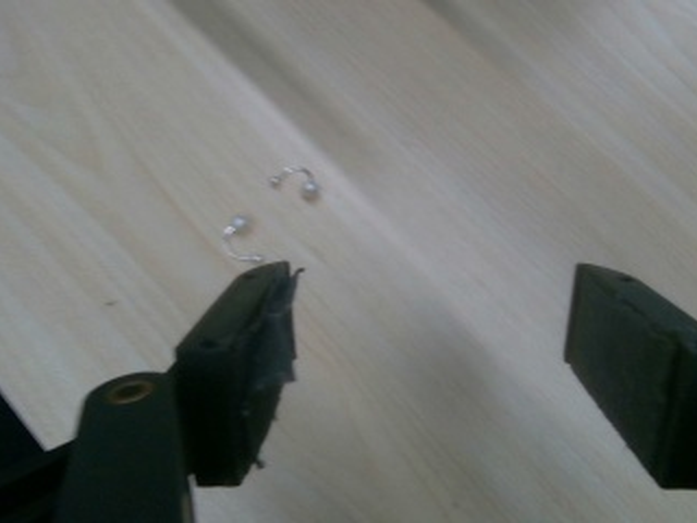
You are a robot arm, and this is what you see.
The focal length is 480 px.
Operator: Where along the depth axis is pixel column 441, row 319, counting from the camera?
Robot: Looks like 144 mm.
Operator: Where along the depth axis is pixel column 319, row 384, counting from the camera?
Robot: Looks like 141 mm.
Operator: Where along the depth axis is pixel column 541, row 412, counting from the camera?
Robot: Looks like 136 mm.
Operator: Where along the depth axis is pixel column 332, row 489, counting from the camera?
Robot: Looks like 133 mm.
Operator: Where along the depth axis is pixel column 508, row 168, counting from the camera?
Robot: Looks like 156 mm.
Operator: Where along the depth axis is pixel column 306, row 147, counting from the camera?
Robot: Looks like 160 mm.
